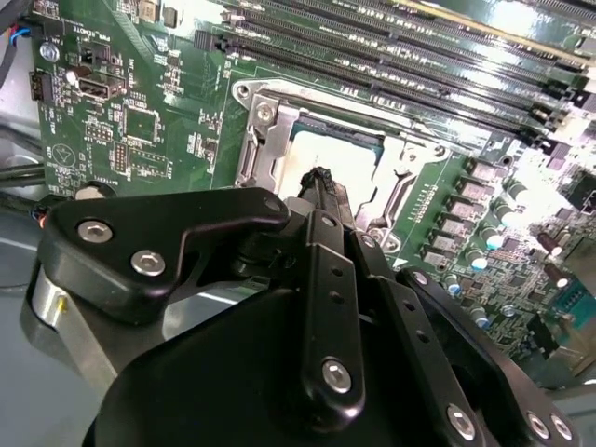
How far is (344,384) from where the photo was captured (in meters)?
0.064

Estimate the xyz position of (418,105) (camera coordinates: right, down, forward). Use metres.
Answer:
(0.054, -0.051, 0.162)

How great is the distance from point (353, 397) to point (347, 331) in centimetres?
1.6

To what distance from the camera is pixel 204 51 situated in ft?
0.524

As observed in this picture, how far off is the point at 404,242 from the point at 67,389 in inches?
6.89

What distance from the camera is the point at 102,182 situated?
198 millimetres

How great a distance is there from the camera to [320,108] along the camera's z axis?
0.165 meters

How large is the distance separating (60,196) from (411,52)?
0.196 metres

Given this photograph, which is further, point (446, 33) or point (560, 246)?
point (560, 246)

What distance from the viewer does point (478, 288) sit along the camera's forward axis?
212 millimetres

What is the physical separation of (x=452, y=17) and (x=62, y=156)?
0.196m

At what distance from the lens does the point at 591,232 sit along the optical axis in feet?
0.617

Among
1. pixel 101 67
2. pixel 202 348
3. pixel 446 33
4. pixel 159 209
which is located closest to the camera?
pixel 202 348

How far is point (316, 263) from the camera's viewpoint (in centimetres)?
9.4

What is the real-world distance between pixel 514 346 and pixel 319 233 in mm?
195

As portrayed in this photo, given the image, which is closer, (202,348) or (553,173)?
(202,348)

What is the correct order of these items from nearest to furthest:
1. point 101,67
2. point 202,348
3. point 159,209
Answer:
point 202,348
point 159,209
point 101,67

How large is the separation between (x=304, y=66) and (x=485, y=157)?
95 millimetres

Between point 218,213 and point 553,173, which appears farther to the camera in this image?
point 553,173

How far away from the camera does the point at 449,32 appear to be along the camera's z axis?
0.478ft

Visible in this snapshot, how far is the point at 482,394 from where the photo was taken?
9.2 cm

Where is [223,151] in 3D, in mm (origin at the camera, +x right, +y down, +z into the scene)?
(-36, -34, 183)

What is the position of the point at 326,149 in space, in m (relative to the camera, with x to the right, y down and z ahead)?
(0.014, -0.033, 0.170)
